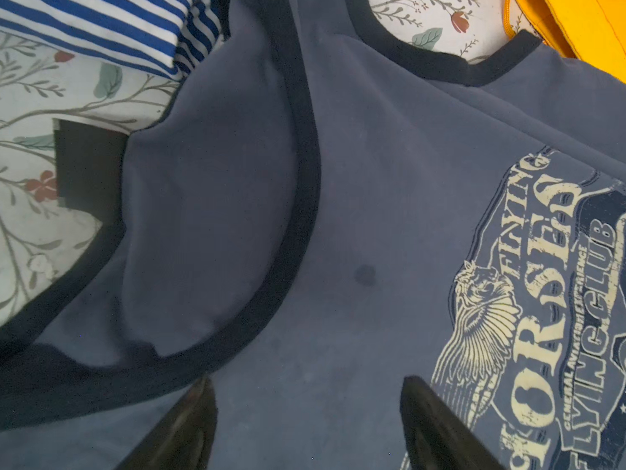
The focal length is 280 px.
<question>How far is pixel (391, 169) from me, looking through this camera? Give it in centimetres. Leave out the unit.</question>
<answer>18.4</answer>
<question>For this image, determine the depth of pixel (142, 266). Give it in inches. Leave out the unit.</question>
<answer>5.9</answer>
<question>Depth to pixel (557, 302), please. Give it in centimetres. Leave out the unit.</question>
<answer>20.0</answer>
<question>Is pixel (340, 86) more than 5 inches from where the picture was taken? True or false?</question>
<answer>true</answer>
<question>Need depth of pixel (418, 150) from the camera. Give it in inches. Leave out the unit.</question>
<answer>7.5</answer>
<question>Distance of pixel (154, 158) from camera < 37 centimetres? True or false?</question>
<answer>true</answer>
